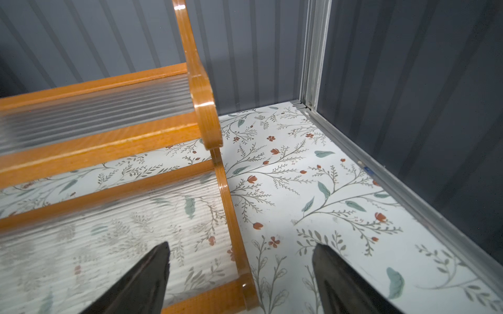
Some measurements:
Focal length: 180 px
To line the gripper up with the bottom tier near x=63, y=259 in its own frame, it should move 215 mm left and 111 mm down.
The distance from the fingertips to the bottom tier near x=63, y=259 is 252 mm.
